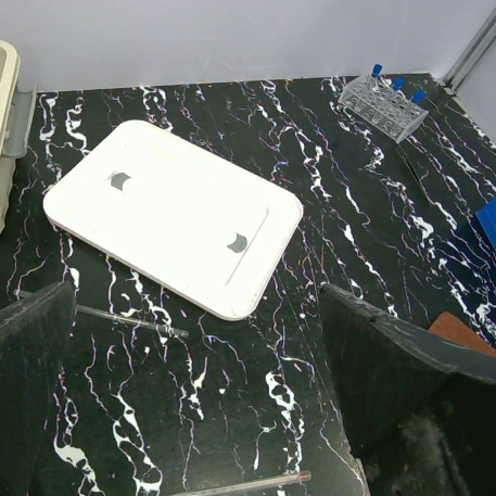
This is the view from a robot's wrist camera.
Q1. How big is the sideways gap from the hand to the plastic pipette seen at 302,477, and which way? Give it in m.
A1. Right by 0.102 meters.

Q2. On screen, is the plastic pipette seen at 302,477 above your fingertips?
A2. No.

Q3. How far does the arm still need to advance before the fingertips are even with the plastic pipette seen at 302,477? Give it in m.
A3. Approximately 0.007 meters.

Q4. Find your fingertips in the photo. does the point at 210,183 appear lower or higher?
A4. Higher.

